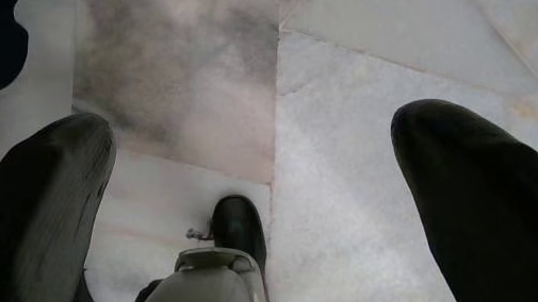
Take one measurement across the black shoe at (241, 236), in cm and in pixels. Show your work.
True size ≈ 7.0 cm
Endpoints: (214, 243), (263, 231)
Apparent size = √((263 − 214)² + (243 − 231)²) = 50 px
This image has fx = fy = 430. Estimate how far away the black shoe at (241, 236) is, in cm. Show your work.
Distance = focal length × true size ÷ apparent size = 430 × 7.0 ÷ 50 = 60.2 cm
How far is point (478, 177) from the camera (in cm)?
7.1
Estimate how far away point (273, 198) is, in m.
0.626
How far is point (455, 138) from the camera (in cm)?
7.9
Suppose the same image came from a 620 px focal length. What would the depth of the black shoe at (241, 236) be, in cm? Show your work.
Distance = focal length × true size ÷ apparent size = 620 × 7.0 ÷ 50 = 86.8 cm
